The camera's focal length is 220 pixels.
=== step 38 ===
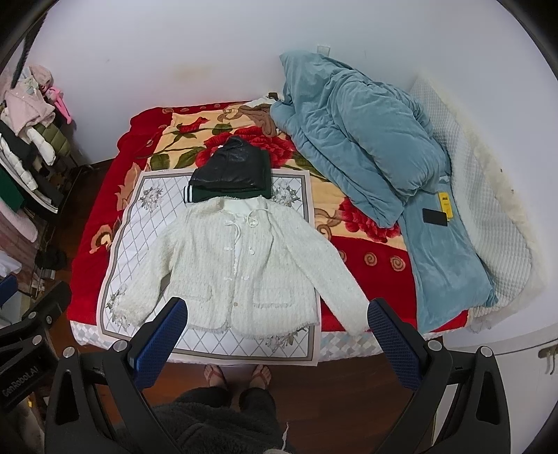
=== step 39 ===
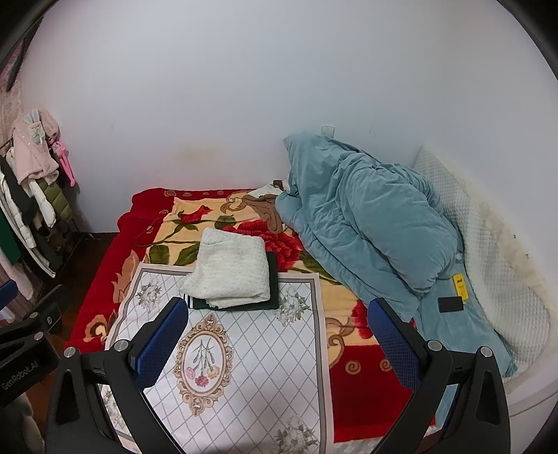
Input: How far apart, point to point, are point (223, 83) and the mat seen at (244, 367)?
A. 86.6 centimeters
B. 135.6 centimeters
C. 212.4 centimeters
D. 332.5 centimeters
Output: B. 135.6 centimeters
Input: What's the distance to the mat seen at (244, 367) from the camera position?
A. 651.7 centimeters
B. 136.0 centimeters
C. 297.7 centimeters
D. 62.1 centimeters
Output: D. 62.1 centimeters
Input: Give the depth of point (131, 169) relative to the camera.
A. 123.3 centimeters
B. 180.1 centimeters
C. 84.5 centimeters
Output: A. 123.3 centimeters
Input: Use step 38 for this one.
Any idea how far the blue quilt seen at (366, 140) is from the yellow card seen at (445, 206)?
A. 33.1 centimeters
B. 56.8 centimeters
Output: B. 56.8 centimeters
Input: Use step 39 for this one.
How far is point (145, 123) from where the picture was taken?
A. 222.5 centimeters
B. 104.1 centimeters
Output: B. 104.1 centimeters
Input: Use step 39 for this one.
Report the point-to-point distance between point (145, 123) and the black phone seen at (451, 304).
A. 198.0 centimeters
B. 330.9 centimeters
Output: A. 198.0 centimeters
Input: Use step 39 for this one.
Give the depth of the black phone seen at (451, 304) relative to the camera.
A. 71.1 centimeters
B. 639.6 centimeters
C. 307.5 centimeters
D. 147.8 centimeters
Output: A. 71.1 centimeters
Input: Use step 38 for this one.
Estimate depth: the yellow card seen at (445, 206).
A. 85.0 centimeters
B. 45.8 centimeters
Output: A. 85.0 centimeters
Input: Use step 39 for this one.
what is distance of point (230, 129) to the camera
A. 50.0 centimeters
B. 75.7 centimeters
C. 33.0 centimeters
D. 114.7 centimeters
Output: D. 114.7 centimeters
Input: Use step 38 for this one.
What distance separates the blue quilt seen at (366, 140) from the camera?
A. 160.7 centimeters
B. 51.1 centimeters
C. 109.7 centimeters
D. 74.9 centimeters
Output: D. 74.9 centimeters
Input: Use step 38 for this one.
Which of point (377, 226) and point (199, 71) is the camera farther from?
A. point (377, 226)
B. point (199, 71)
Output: B. point (199, 71)
